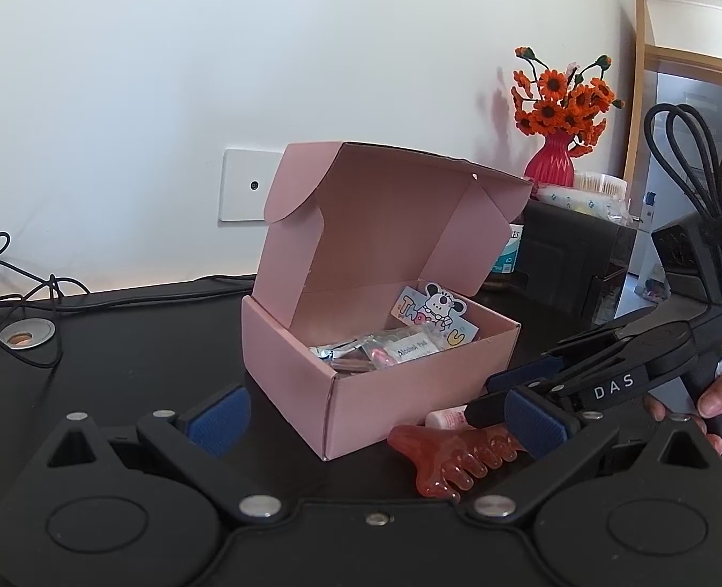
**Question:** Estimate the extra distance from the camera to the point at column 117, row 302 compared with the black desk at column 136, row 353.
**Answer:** Seen from the camera, the point at column 117, row 302 lies further off than the black desk at column 136, row 353 by about 0.069 metres.

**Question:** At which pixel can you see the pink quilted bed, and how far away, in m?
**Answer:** I don't see the pink quilted bed anywhere in the frame.

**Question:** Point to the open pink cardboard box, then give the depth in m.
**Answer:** column 393, row 406, 0.223 metres

